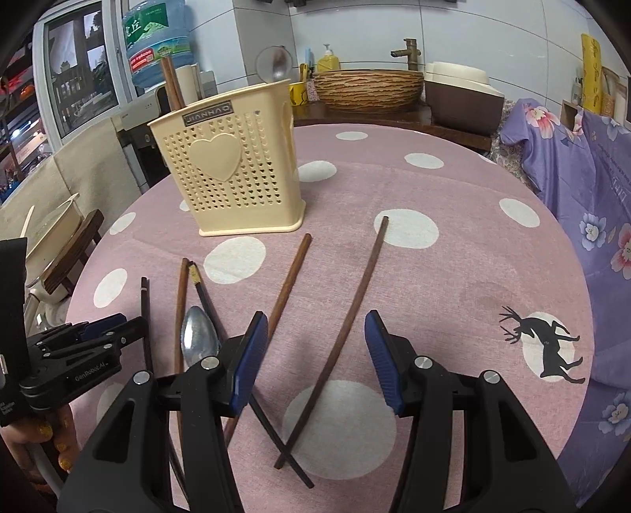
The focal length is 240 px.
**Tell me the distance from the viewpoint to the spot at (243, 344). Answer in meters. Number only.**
0.086

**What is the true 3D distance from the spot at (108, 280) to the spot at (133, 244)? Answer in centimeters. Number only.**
7.4

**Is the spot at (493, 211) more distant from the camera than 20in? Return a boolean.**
False

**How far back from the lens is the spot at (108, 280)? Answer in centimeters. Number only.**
24.7

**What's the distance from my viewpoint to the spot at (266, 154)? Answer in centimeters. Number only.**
20.1

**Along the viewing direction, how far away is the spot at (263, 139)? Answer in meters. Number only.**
0.191

